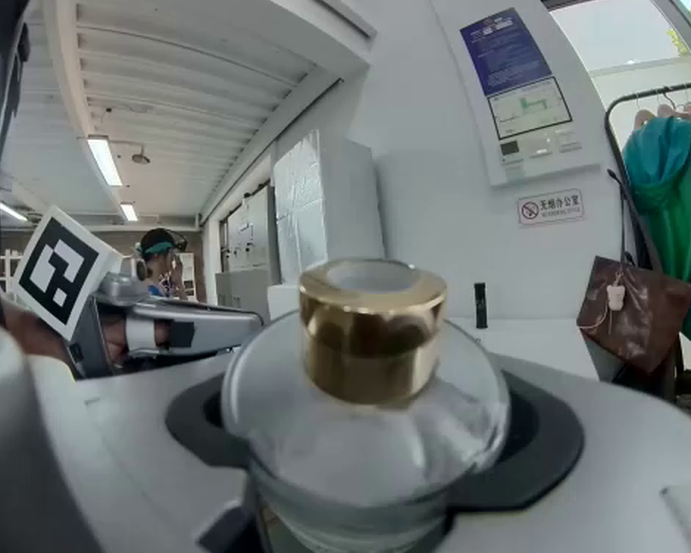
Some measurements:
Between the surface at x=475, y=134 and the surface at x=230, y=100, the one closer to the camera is the surface at x=475, y=134.
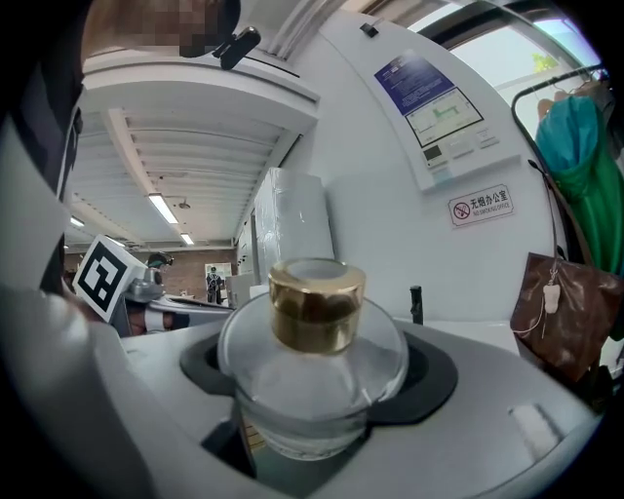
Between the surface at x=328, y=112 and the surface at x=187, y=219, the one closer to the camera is the surface at x=328, y=112.
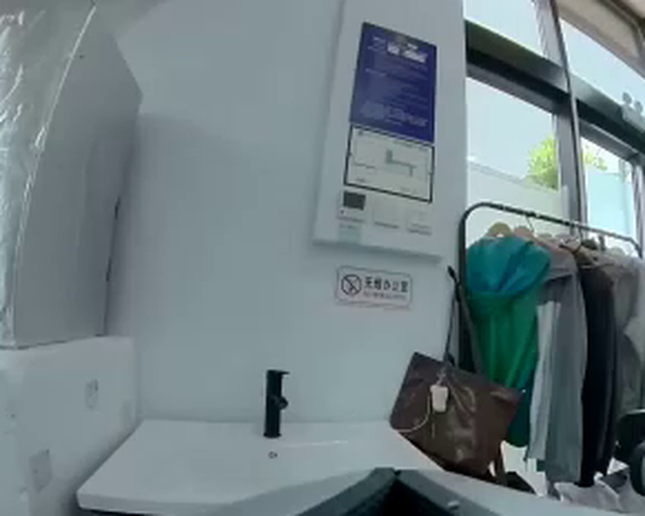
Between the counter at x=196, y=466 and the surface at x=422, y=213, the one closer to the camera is the counter at x=196, y=466.
